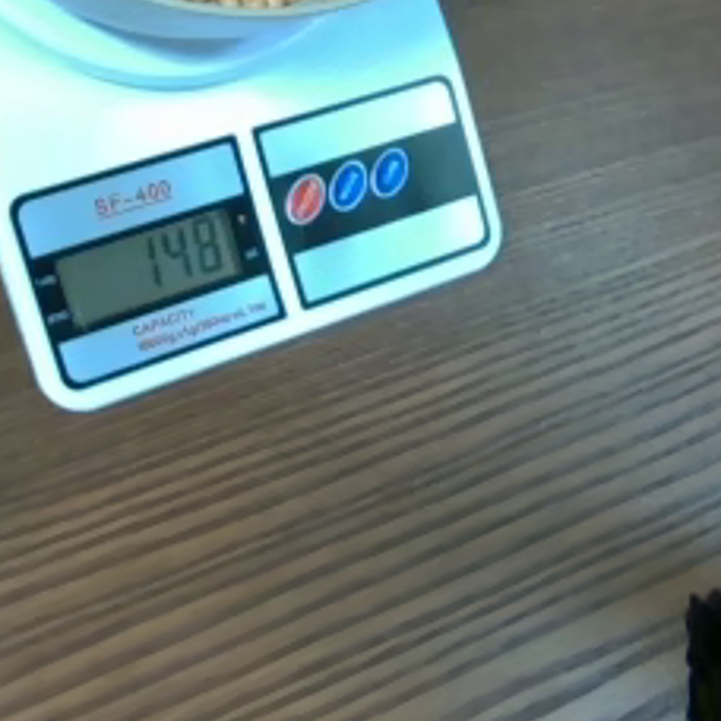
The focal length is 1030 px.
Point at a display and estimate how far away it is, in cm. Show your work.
Position in the image: (169, 260)
Edges: (67, 295), (232, 239)
Apparent span = sqrt((232 - 67)^2 + (295 - 239)^2) = 174 px
Physical span: about 5.0 cm
Distance = focal length * physical span / apparent span = 1030 * 5.0 / 174 = 29.6 cm
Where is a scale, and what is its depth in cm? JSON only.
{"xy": [232, 184], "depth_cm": 29.8}
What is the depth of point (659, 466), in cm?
35.1
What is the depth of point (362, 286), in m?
0.312
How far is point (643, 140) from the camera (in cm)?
36.3
